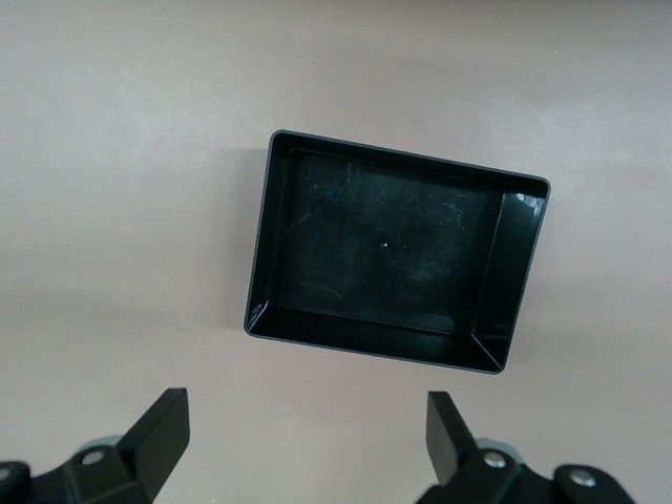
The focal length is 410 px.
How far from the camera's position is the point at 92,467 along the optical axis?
0.101m

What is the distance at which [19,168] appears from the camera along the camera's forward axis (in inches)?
21.46

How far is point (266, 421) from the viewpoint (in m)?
0.612

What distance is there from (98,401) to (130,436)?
596 millimetres

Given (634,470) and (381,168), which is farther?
(634,470)

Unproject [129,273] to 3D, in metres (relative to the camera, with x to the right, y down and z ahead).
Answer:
(-0.295, 0.028, 0.571)

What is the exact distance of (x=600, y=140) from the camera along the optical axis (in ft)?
1.796

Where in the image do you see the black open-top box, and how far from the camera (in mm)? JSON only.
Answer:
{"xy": [513, 273], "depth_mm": 503}

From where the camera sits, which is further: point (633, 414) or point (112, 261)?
point (633, 414)

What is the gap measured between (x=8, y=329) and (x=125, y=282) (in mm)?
187

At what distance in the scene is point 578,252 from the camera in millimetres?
574

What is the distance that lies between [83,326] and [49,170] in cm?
22.2

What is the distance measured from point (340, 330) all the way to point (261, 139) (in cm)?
27.6

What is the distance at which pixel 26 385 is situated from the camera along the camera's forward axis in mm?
597

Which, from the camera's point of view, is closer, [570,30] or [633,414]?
[570,30]

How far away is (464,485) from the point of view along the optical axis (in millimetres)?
93

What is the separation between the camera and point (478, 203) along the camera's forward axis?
560mm

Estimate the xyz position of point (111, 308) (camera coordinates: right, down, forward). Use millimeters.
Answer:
(-325, 78, 579)
